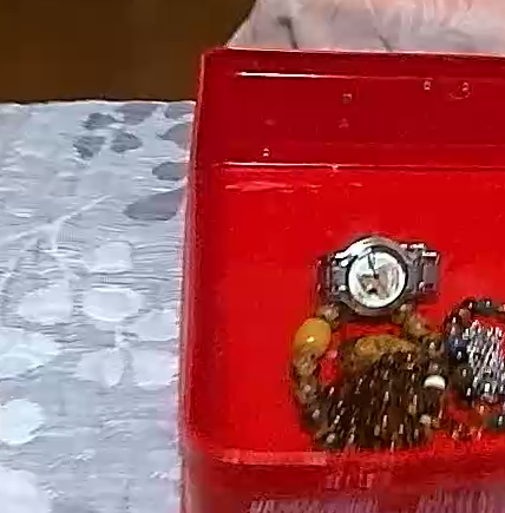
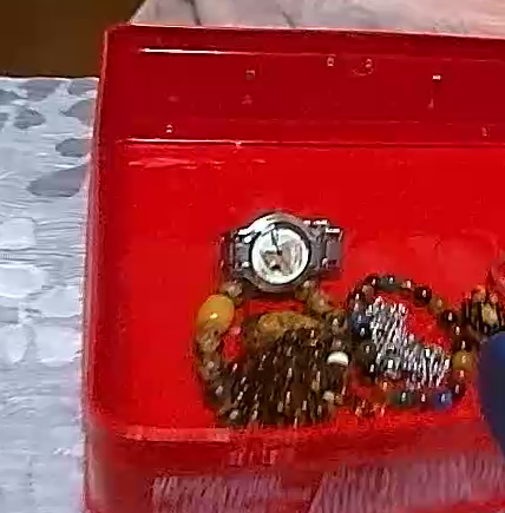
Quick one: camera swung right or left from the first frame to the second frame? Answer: right
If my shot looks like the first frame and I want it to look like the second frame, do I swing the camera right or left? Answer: right
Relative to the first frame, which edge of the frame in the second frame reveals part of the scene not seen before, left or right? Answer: right
